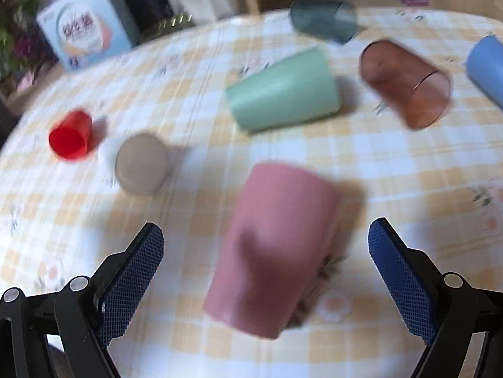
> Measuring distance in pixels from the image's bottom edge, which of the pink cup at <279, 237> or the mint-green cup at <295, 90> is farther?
The mint-green cup.
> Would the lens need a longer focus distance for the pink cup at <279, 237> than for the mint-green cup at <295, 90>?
No.
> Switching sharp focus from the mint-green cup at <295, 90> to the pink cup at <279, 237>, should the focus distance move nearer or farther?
Nearer.
